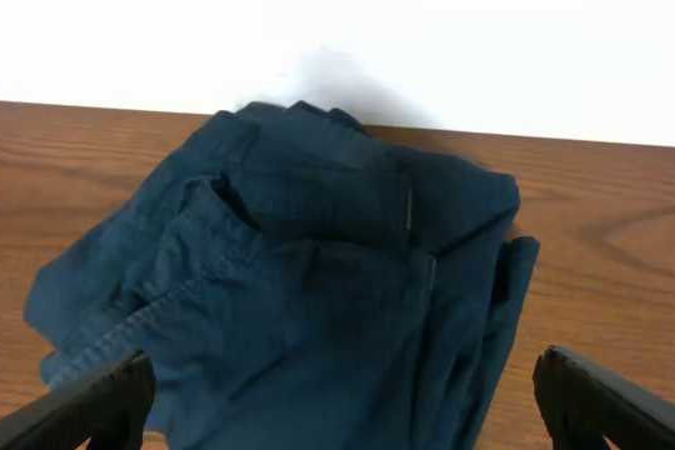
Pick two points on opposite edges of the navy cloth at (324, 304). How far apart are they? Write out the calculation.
True span ≈ 30.4 cm
Edges: (103, 221), (501, 372)
Span in the image = √((501 − 103)² + (372 − 221)²) = 426 px
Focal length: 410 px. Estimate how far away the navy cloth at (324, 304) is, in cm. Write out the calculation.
Distance = focal length × true span / span in the image = 410 × 30.4 / 426 = 29.3 cm
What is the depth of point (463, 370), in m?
0.259
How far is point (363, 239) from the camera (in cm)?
30.0
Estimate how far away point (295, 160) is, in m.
0.331
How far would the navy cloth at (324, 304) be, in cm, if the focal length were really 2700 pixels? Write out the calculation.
Distance = focal length × true span / span in the image = 2700 × 30.4 / 426 = 192.7 cm
